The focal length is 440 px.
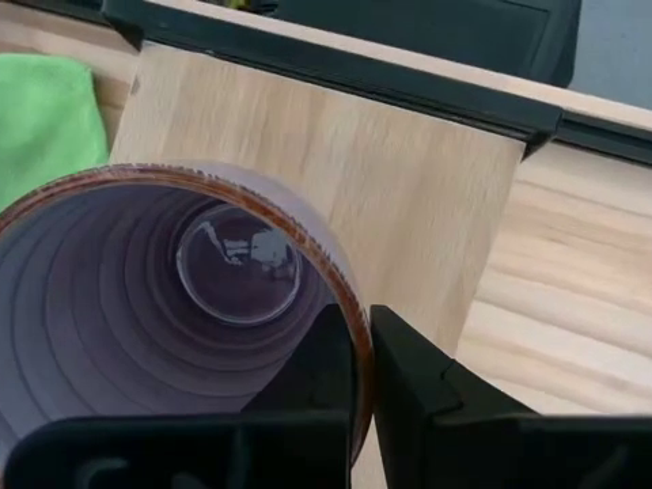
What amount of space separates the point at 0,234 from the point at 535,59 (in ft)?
2.51

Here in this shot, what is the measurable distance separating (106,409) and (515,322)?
30.3 cm

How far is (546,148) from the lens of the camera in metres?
0.34

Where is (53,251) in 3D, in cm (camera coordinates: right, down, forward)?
(-7.0, 0.2, 11.3)

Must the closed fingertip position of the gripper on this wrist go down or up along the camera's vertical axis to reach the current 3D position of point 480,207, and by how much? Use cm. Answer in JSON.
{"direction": "up", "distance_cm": 3.6}

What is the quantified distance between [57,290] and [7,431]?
3.6 centimetres

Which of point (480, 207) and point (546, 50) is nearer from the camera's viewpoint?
point (480, 207)

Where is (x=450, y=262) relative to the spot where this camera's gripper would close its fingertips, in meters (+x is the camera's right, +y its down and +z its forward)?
(0.047, -0.011, 0.094)

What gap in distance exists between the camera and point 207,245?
0.16 meters

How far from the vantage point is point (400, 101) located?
0.21 metres

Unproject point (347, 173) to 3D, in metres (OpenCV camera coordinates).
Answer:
(0.010, -0.034, 0.214)

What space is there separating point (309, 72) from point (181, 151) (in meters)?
0.08

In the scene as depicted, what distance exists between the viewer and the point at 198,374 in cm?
14.2

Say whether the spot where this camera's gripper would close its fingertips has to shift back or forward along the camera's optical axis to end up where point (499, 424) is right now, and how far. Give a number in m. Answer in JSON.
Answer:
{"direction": "back", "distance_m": 0.065}

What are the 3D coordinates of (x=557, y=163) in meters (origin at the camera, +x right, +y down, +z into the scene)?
(0.176, -0.061, 0.335)

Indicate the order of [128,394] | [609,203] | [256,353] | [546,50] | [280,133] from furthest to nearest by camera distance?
[546,50], [609,203], [280,133], [256,353], [128,394]

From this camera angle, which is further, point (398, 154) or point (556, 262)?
point (556, 262)

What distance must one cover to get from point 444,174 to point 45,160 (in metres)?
0.38

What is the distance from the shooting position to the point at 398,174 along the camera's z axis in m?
0.21

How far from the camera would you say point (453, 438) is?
5.5 centimetres

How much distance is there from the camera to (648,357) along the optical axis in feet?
1.06

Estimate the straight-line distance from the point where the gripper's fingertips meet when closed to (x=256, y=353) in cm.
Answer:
5.7

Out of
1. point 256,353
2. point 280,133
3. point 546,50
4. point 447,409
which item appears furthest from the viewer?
point 546,50

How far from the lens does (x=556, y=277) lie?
0.34 meters

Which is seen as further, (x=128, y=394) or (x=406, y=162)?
(x=406, y=162)

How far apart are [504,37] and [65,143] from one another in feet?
2.09

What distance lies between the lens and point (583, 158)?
332 millimetres
